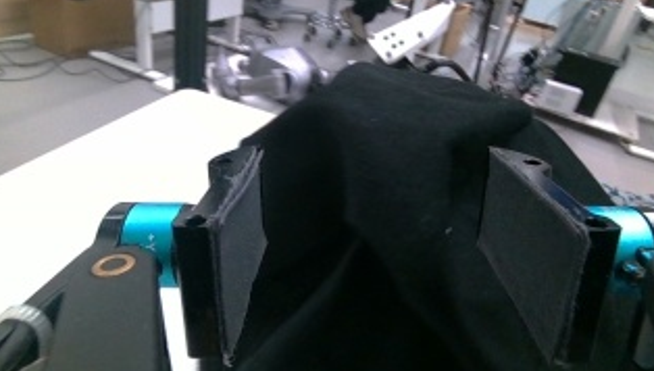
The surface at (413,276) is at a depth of 0.14 meters.
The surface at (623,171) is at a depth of 2.29 meters.
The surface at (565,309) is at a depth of 0.07 meters.
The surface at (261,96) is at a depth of 2.17 meters.
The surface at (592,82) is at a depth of 2.58 meters.
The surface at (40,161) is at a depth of 0.55 meters.
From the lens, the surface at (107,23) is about 2.52 meters away.
